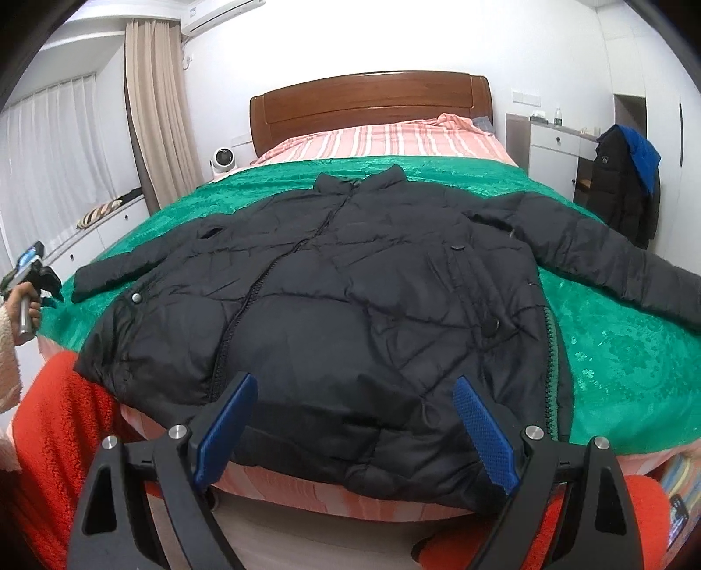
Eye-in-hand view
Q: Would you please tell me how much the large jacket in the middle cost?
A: I'm afraid I can't tell the jacket's price from the photo.
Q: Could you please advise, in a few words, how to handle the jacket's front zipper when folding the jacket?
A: Keep it flat; avoid snagging fabric.
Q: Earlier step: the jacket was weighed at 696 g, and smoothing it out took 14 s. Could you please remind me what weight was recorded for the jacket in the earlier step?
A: The jacket's recorded weight was 696 g.
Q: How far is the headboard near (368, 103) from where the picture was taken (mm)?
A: about 1609 mm
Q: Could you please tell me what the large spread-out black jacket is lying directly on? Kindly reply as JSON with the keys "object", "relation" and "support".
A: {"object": "black jacket", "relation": "on", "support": "green bed cover"}
